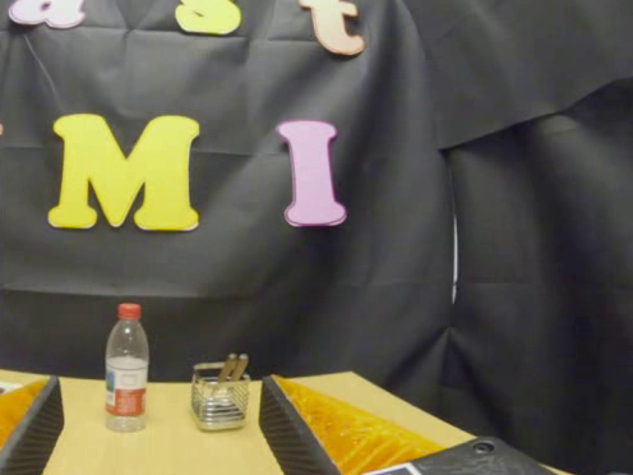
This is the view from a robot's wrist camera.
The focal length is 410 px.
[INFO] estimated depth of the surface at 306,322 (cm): 104.2
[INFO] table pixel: 180,460
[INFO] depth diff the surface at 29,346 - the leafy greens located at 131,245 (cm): No leafy greens in view.
